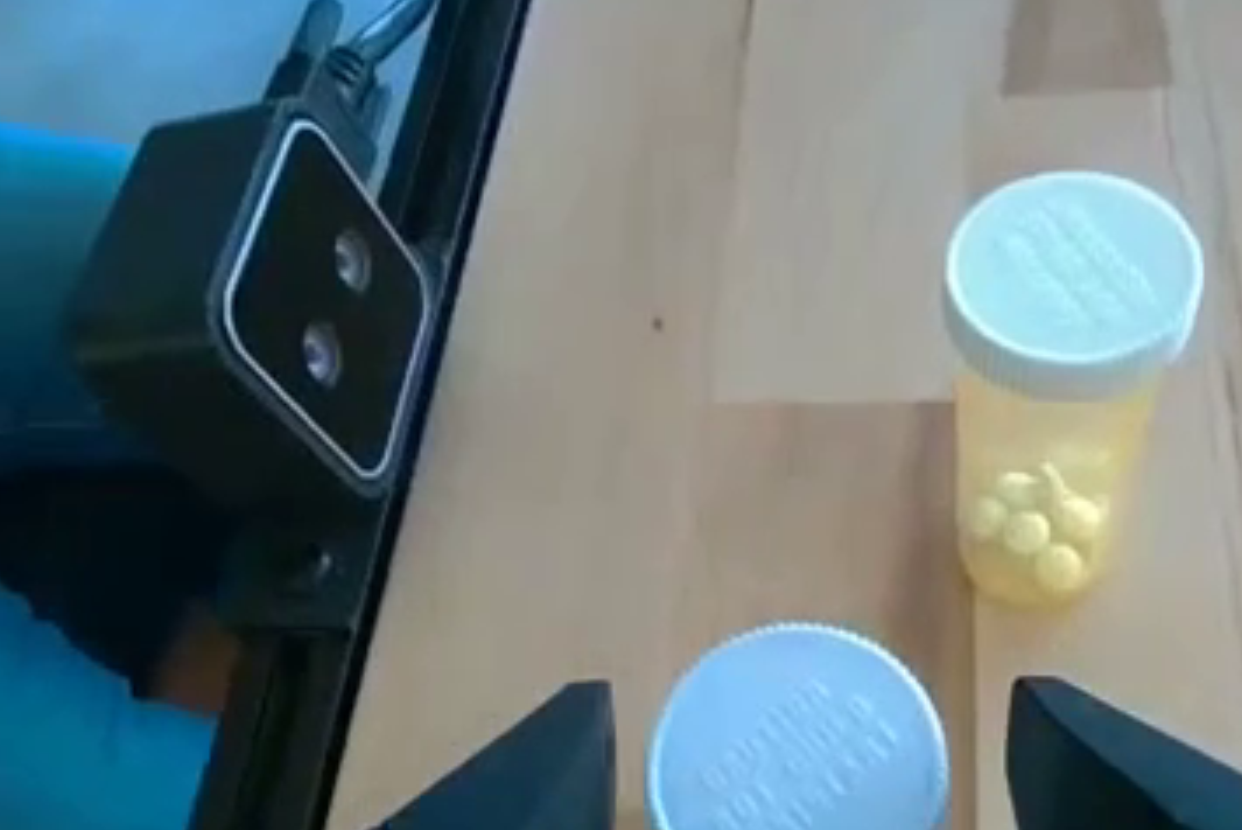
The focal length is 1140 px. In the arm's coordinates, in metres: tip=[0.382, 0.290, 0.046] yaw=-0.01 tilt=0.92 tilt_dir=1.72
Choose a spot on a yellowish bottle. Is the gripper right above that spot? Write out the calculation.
Yellowish bottle: pixel (1075, 260)
Going straight down, the gripper lands at: (830, 721)
Gap right in the image: about 0.030 m
Gap up in the image: about 0.044 m
Image right, in the arm's axes = (cos(yaw), sin(yaw)) = (cos(-0.01), sin(-0.01)) = (1.000, -0.010)
Image up, in the arm's axes = (-sin(yaw), cos(yaw)) = (0.010, 1.000)
Move = gap right * image right + gap up * image up = 0.030 * (1.000, -0.010) + 0.044 * (0.010, 1.000) = (0.030, 0.044) m
Goal = tip + move = (0.382, 0.290) + (0.030, 0.044) = (0.412, 0.334) m
Length of the move = sqrt(0.030^2 + 0.044^2) = 0.053 m
Lined up (within 0.02 m)? 0.053 >= 0.02, so no
